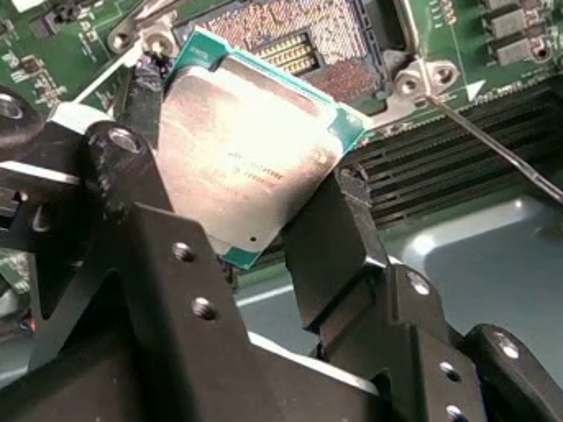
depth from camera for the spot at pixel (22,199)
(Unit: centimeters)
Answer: 10.8 centimeters
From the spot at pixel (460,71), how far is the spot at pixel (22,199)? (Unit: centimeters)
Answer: 16.6 centimeters
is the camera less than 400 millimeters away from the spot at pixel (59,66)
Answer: yes
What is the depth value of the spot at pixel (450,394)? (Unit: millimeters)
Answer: 96 millimeters
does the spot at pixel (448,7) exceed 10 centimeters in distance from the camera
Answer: yes
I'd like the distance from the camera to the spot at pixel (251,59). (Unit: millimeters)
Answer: 141 millimeters
